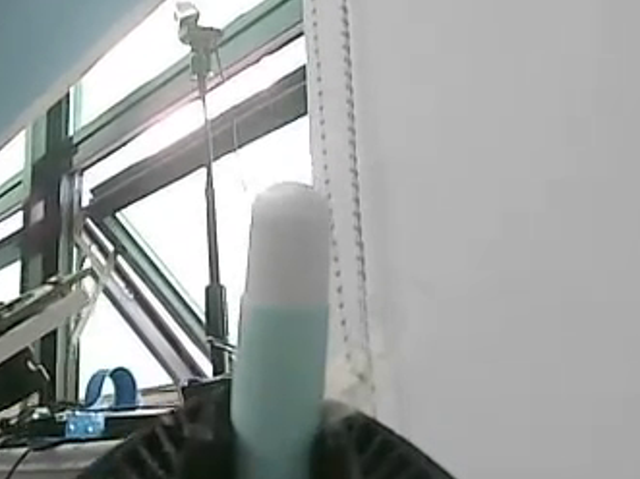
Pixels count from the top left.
1. I'm wondering how far the white cap near (275, 300) is from point (31, 281). I need it in cm. Digits only.
147.1
2. Say which is more distant from the camera: the white cap near (275, 300) or point (111, 145).
point (111, 145)
3. How much farther into the scene does point (223, 205) lie than point (352, 474), in cm? Digits only.
94.0
4. Would you say point (57, 122) lies more than 90 cm from where the camera is?
yes
5. Is point (31, 281) in excess of 100 cm from the lens?
yes
6. Along the viewing direction, how far away is point (24, 45), in cm? Digits only.
134.4
7. What is the Euclidean distance between point (24, 45) and point (223, 205), in cm? Digits only.
51.2
